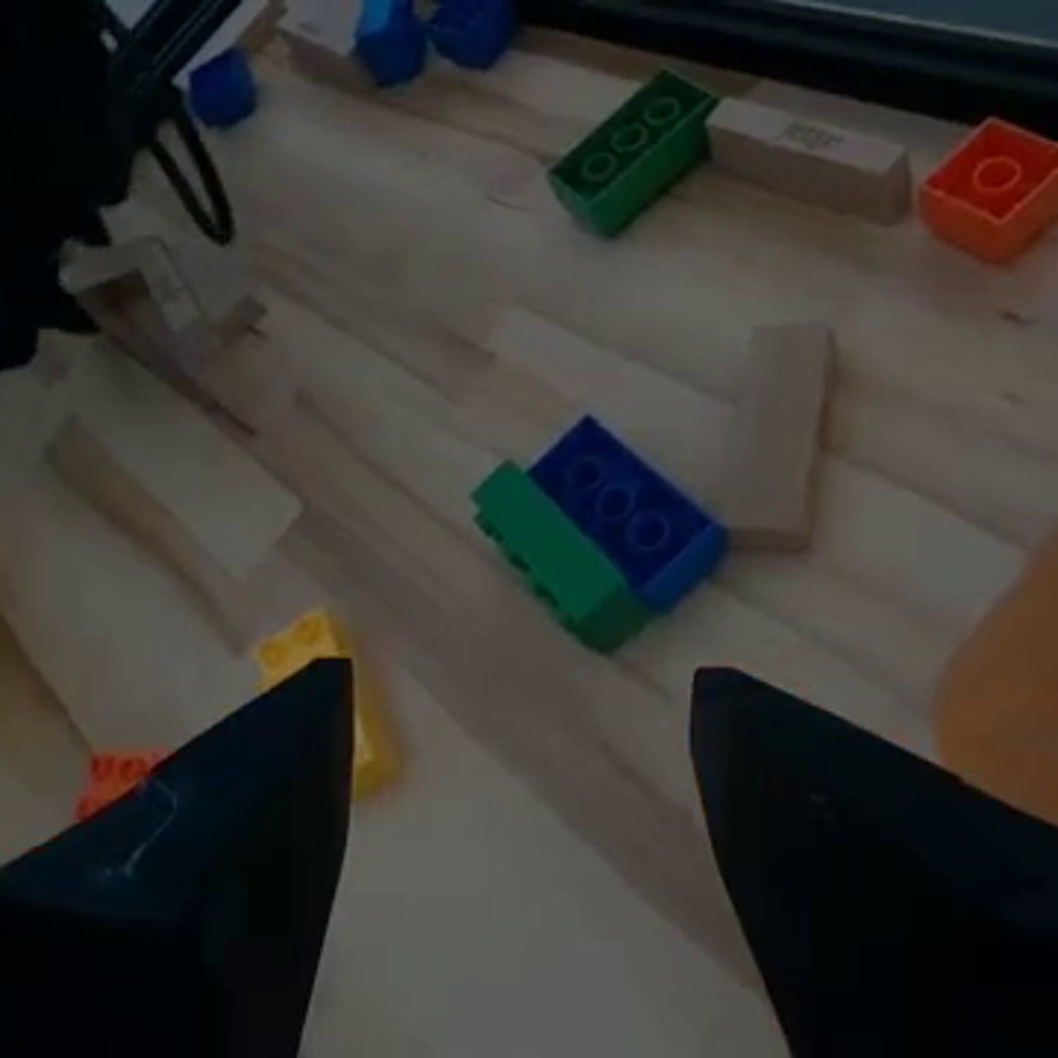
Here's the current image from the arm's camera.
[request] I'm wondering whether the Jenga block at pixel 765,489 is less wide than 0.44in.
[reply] no
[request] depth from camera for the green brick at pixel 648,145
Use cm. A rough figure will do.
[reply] approximately 37cm
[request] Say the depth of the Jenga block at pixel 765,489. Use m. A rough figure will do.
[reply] approximately 0.30m
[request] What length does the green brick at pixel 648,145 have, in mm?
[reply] approximately 70mm
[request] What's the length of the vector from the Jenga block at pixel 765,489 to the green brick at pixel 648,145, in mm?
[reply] approximately 158mm
